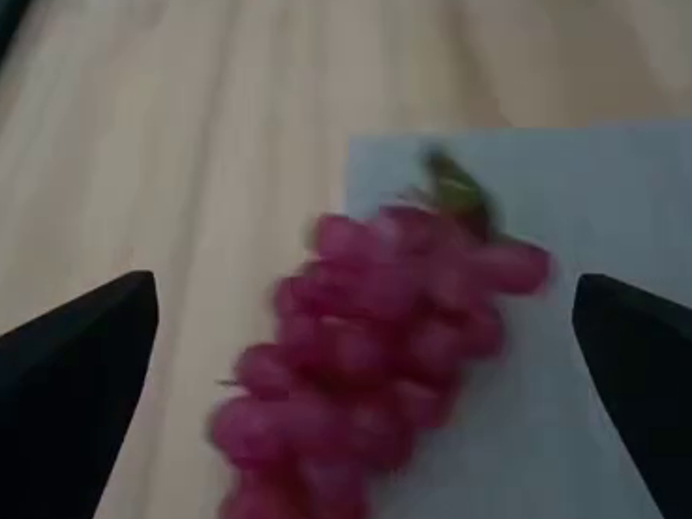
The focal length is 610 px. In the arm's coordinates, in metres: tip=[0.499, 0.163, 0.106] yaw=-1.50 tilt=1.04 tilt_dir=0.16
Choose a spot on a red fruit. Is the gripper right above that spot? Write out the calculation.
Red fruit: pixel (246, 430)
Where the gripper would land: (408, 461)
Error right in the picture ≈ -0.046 m
Error up in the picture ≈ 0.005 m
Picture right, in the arm's axes = (cos(yaw), sin(yaw)) = (cos(-1.50), sin(-1.50)) = (0.071, -0.997)
Picture up, in the arm's axes = (-sin(yaw), cos(yaw)) = (0.997, 0.071)
Move = error right × picture right + error up × picture up = -0.046 × (0.071, -0.997) + 0.005 × (0.997, 0.071) = (0.002, 0.046) m
New position = tip + move = (0.499, 0.163) + (0.002, 0.046) = (0.501, 0.209) m
Distance to move = √(0.002² + 0.046²) = 0.046 m
Lined up (within 0.02 m)? 0.046 ≥ 0.02, so no
